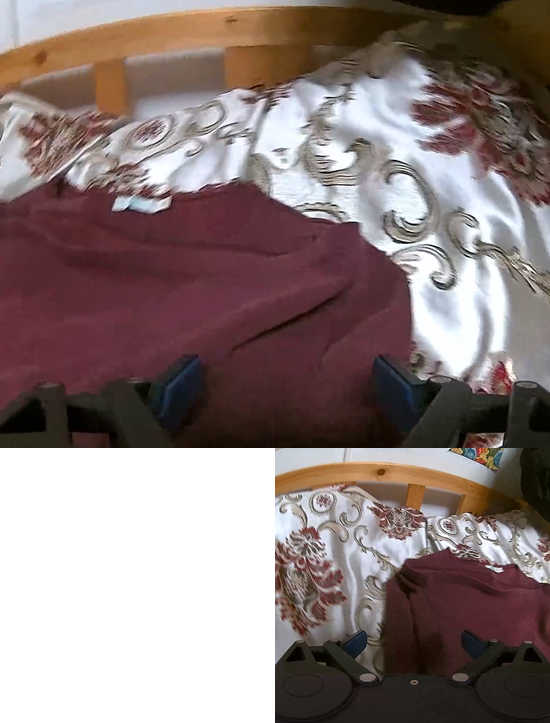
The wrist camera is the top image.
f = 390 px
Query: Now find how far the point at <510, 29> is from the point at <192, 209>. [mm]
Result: Close to 480 millimetres.
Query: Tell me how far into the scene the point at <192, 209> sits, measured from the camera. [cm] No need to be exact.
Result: I'd estimate 31 centimetres.
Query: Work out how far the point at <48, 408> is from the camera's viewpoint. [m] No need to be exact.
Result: About 0.07 metres from the camera.
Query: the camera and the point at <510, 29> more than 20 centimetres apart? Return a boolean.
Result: True
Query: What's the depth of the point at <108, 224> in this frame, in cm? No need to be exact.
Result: About 31 centimetres.
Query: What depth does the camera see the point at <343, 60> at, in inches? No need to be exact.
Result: That's 17 inches.
